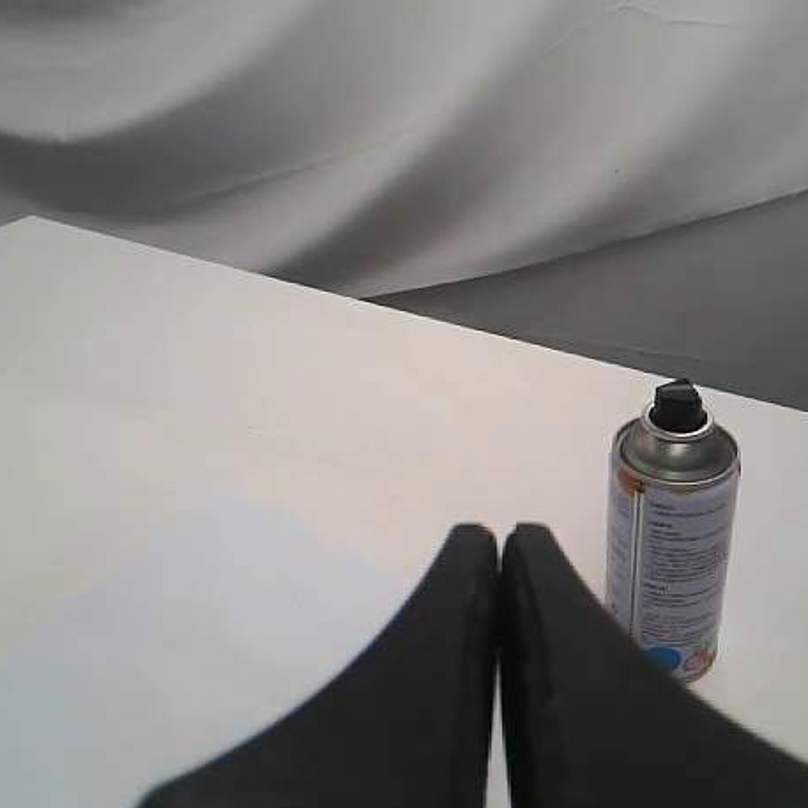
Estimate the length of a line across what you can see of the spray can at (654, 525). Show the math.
True size ≈ 6.0 cm
Endpoints: (607, 519), (731, 536)
Apparent size = √((731 − 607)² + (536 − 519)²) = 125 px
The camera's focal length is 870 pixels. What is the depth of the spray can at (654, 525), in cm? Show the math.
Distance = focal length × true size ÷ apparent size = 870 × 6.0 ÷ 125 = 41.8 cm
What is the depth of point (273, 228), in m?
1.239
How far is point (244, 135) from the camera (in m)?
1.170
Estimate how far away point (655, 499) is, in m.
0.407
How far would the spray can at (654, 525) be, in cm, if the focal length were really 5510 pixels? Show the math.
Distance = focal length × true size ÷ apparent size = 5510 × 6.0 ÷ 125 = 264.5 cm
